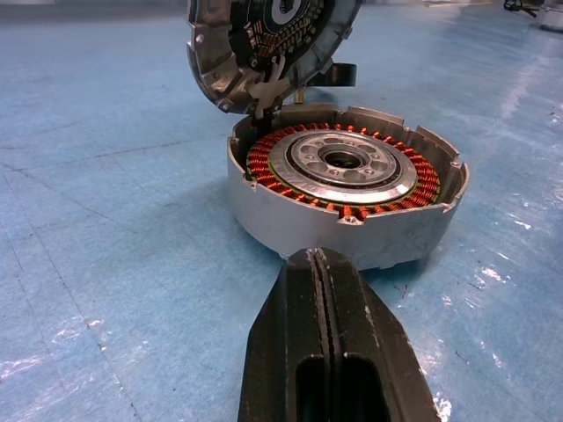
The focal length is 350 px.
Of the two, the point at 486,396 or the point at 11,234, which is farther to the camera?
the point at 11,234

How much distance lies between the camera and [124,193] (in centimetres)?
15.8

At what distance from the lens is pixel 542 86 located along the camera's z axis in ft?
1.180

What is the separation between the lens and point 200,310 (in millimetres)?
114

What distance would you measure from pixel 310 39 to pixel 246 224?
0.303 ft

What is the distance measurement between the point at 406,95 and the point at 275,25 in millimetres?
186

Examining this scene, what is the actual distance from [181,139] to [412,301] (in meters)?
0.151

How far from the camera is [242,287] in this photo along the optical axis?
0.123 metres

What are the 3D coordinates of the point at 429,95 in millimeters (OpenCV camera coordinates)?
(126, -101, 294)

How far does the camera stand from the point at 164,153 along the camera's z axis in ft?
0.616

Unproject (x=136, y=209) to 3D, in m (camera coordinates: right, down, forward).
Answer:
(-0.063, -0.001, 0.150)

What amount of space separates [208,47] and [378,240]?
3.35 inches

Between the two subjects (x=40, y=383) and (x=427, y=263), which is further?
(x=427, y=263)

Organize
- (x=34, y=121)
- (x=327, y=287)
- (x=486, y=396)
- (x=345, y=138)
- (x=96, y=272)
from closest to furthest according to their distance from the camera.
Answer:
(x=327, y=287), (x=486, y=396), (x=96, y=272), (x=345, y=138), (x=34, y=121)

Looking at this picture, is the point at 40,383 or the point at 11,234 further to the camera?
the point at 11,234

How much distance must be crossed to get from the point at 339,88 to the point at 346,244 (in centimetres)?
21.1

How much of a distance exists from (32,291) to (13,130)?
129mm

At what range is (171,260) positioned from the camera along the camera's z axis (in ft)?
0.428

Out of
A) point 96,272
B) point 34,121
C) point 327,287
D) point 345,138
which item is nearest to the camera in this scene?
point 327,287

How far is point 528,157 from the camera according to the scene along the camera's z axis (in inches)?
8.96

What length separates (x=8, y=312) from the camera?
4.19 inches

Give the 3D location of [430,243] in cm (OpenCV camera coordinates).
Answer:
(5.3, 1.1, 12.2)

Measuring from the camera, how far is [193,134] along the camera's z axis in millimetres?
208
